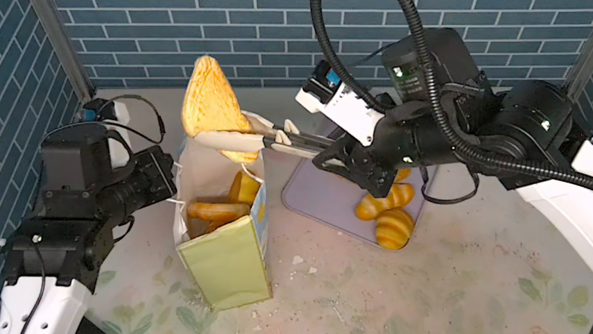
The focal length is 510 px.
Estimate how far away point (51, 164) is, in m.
0.514
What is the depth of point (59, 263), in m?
0.471
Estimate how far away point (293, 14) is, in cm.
112.2
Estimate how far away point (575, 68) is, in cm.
122.3
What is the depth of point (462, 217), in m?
1.022
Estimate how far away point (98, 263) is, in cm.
51.0
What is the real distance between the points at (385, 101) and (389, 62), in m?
0.117
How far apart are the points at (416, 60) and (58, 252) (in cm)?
37.1
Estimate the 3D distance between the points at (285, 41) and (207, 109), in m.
0.586
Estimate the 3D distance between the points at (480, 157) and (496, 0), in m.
0.776
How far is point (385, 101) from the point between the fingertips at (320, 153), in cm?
10.9
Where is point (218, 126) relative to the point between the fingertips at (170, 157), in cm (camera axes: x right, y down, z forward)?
8.6, -4.4, -9.2
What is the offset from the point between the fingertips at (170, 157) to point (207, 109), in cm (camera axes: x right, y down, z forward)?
7.5, -6.5, -10.3
